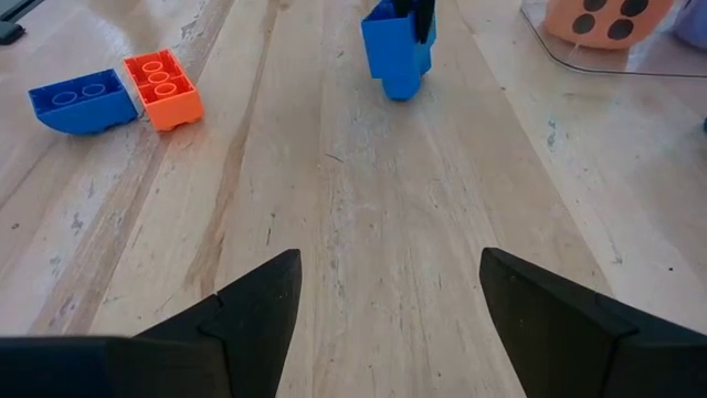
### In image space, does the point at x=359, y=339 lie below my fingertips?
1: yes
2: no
1: yes

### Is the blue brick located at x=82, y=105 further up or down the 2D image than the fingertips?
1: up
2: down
1: up

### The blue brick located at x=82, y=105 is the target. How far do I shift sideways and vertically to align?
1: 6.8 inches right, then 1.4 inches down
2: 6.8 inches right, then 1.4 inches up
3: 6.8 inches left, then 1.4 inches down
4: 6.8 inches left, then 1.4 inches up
4: 6.8 inches left, then 1.4 inches up

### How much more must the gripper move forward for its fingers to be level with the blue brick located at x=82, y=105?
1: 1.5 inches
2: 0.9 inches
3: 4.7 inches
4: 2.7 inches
3: 4.7 inches

